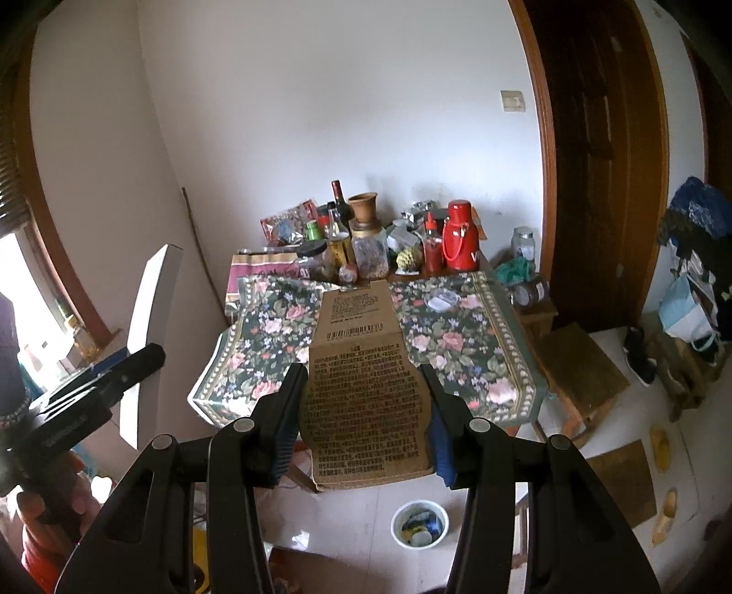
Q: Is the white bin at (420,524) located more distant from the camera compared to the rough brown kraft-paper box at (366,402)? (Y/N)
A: Y.
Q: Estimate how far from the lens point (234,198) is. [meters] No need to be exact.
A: 1.06 m.
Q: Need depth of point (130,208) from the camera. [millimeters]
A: 779 mm.
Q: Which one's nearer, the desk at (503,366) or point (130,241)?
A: The desk at (503,366).
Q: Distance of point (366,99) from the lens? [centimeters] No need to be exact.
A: 79 cm.
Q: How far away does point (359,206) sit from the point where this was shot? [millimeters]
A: 742 mm.
